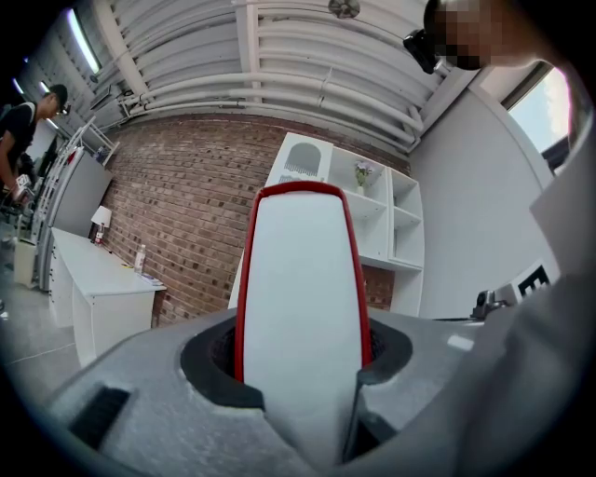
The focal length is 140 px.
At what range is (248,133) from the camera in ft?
3.735

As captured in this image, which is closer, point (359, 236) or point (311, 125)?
point (359, 236)

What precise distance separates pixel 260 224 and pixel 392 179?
112.4 centimetres

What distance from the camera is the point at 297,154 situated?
29.22 inches

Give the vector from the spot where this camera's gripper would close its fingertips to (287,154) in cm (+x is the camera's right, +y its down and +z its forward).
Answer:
(-7.0, -51.3, 61.3)

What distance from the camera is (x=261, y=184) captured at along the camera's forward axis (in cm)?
101.5

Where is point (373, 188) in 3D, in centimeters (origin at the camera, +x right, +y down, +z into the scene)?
(56.1, -35.1, 94.2)

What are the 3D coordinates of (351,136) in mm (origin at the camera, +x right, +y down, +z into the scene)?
(580, -1086, 1292)

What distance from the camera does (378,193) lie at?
0.863 meters

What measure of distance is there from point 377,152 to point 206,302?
81.61 inches

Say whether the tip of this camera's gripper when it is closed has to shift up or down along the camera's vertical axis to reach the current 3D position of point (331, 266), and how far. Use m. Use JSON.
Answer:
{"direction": "up", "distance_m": 0.037}

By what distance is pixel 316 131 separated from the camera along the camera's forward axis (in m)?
1.241

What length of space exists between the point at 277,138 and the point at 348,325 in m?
1.475

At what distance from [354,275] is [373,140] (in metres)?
1.829

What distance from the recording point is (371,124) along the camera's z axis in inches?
40.54

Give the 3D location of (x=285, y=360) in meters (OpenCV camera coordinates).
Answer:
(-0.006, 0.059, 0.054)

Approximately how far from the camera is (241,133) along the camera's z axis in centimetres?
113.2

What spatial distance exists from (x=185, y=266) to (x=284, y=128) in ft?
4.929

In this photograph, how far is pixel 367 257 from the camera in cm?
65.7

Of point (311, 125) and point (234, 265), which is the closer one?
point (234, 265)

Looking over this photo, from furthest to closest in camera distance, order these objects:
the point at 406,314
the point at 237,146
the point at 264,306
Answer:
the point at 237,146, the point at 406,314, the point at 264,306

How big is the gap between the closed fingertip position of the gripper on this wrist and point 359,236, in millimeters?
926

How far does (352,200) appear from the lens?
30.63 inches

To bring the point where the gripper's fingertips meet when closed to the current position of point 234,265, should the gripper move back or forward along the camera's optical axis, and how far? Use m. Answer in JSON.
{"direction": "forward", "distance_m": 0.746}

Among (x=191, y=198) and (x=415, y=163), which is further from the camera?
(x=415, y=163)

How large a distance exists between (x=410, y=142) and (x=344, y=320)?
176.0cm

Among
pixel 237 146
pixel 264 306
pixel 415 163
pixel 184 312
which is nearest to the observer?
pixel 264 306
